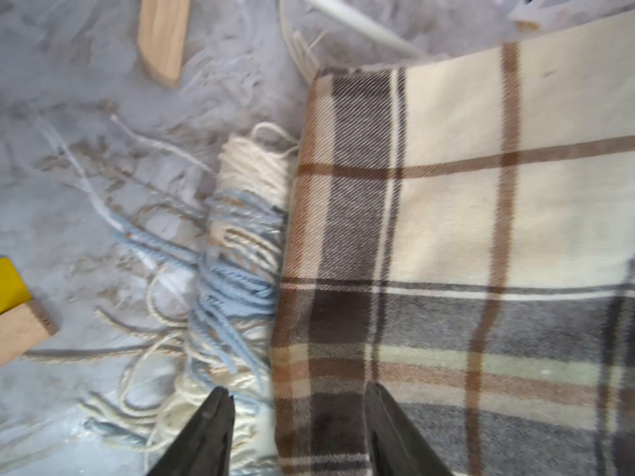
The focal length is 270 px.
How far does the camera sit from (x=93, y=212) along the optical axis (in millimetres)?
173

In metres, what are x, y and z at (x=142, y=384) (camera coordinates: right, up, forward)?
(-0.127, -0.099, 0.182)

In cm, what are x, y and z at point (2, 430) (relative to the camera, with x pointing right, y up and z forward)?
(-19.2, -11.0, 14.6)

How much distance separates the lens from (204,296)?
18.8cm

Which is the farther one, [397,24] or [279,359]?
[397,24]

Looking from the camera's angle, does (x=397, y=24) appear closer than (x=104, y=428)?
No

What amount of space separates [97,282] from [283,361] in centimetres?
14.0

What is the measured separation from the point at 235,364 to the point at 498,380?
7.20 inches

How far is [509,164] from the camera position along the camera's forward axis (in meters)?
0.174

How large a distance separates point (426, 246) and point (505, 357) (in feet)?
0.282

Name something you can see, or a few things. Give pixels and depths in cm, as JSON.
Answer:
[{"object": "fringe", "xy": [237, 267], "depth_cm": 19.2}]

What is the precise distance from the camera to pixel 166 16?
18.9cm

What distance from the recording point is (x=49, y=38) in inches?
6.57

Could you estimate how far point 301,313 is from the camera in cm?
19.3

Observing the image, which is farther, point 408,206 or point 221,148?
point 221,148

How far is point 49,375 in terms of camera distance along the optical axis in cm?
15.7

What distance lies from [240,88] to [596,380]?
317 mm

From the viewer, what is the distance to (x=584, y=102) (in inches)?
6.50
